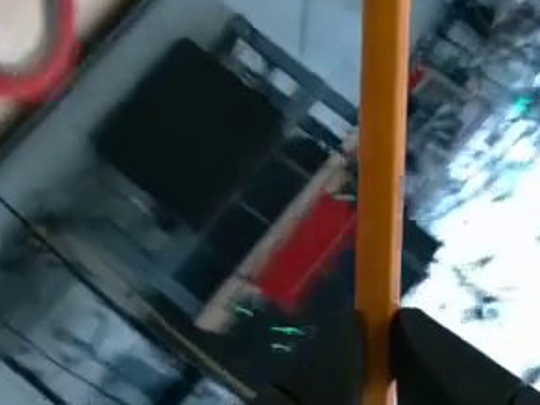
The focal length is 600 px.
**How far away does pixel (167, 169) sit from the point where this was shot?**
2.950m, roughly.

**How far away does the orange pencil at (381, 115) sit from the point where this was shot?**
0.095m, roughly.

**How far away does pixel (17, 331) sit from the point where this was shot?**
2.912m, roughly.

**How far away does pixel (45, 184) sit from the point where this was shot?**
2.802m, roughly.

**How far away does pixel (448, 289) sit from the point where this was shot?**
3.665m, roughly.

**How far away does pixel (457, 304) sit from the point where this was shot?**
3.630m, roughly.

